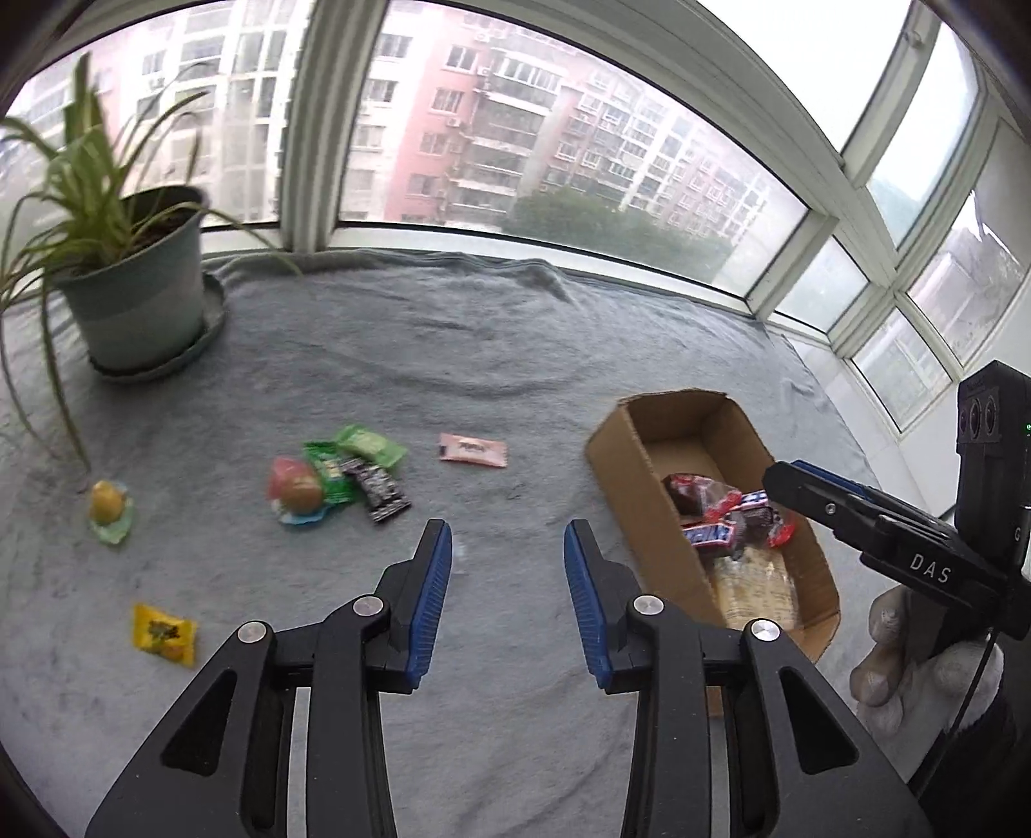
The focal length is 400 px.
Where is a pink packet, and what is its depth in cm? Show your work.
Pixel: (472, 450)
Edges: (439, 446), (507, 455)
Apparent size = sqrt((507 - 439)**2 + (455 - 446)**2) = 69 px
True size ~ 5.2 cm
Depth = focal length * true size / apparent size = 400 * 5.2 / 69 = 30.1 cm
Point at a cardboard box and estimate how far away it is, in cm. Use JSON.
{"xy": [619, 477], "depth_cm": 28.8}
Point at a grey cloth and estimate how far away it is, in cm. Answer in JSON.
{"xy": [452, 349], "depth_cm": 35.7}
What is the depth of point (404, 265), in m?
0.42
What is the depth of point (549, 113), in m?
0.36
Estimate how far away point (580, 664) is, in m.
0.22
